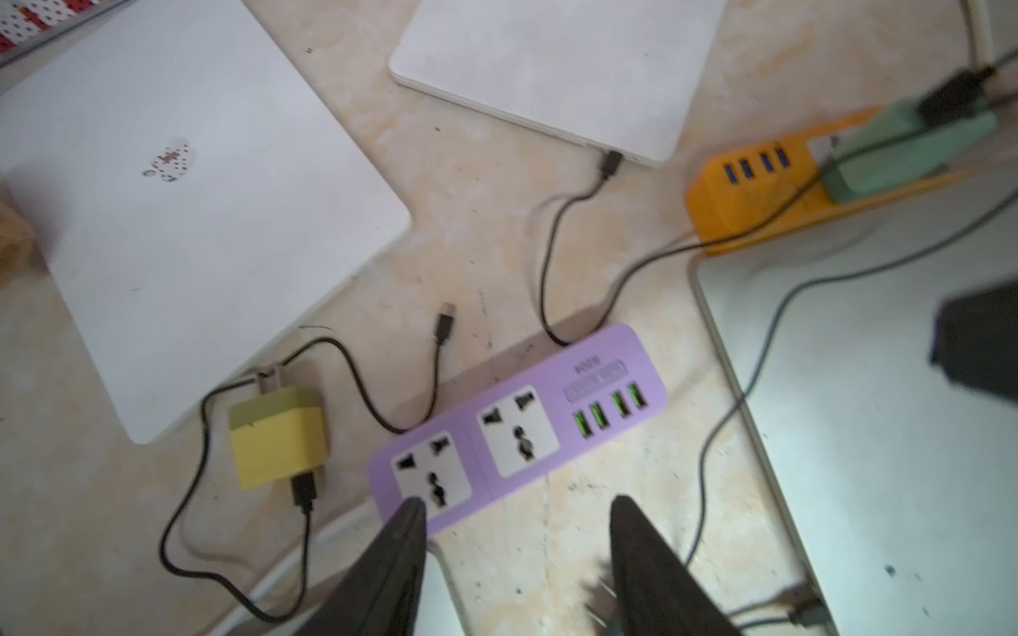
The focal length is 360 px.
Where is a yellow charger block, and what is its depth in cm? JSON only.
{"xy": [277, 425], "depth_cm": 19.9}
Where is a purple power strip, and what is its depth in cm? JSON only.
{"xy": [595, 372], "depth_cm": 18.8}
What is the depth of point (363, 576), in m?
0.068
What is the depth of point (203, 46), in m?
0.275
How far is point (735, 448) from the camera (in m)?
0.203
